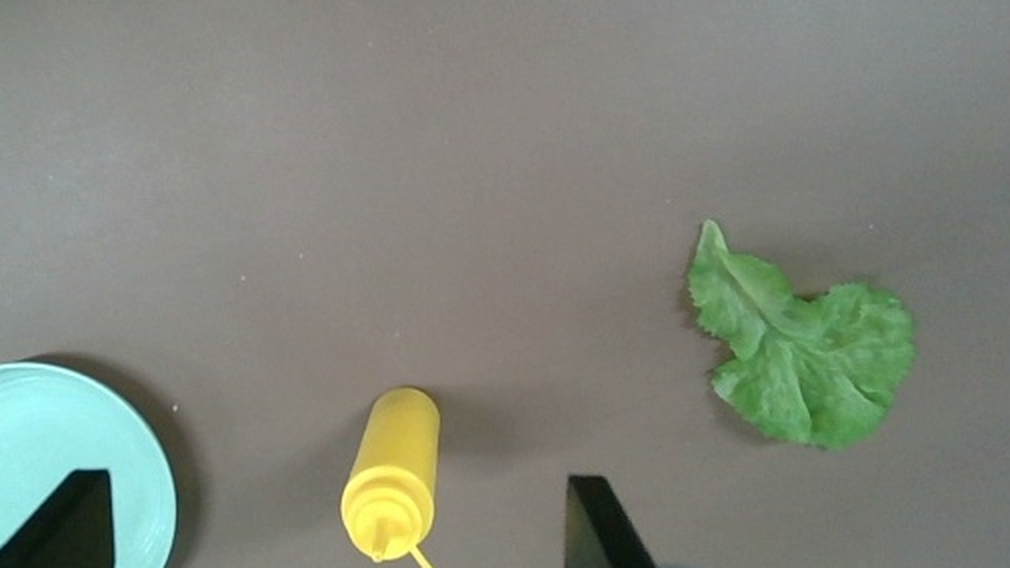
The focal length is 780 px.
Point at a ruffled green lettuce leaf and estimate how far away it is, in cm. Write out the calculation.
Location: (803, 349)
Edge pixels: (694, 309), (894, 391)
Size in the image = √((894 − 694)² + (391 − 309)²) = 216 px
Actual size ≈ 13.9 cm
Depth = focal length × actual size / size in the image = 780 × 13.9 / 216 = 50.2 cm
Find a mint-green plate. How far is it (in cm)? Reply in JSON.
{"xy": [13, 479], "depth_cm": 55.0}
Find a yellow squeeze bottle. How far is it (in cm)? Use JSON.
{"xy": [393, 473], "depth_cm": 39.3}
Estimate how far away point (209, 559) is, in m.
0.55
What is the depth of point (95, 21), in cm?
51.9
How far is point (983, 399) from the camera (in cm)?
49.8
